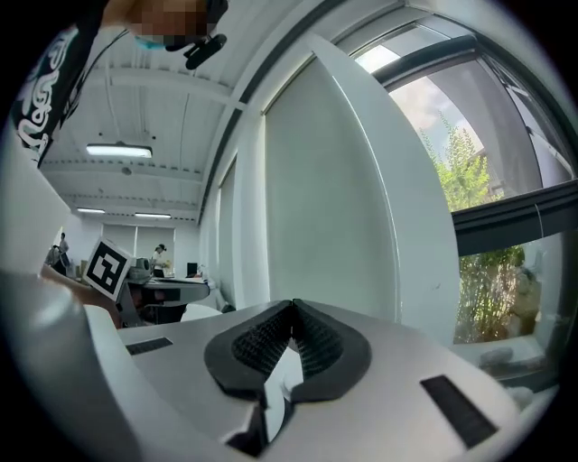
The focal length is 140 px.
1. How much larger is the depth of the spot at (205,188) than that of the spot at (274,167)? A rough figure will do.
Around 1761 mm deeper.
2. How much larger is the depth of the spot at (323,114) than that of the spot at (353,244)? A rough figure will do.
Around 116 mm deeper.
3. How much larger is the depth of the spot at (172,177) than that of the spot at (375,261)? A rough figure will do.
Around 1709 mm deeper.
4. distance camera the spot at (256,217)
A rough figure will do.
Approximately 922 mm.
5. In three-dimensional space, how far apart are the spot at (172,177) and the spot at (375,261)? A rough figure will do.
It's about 3311 mm.
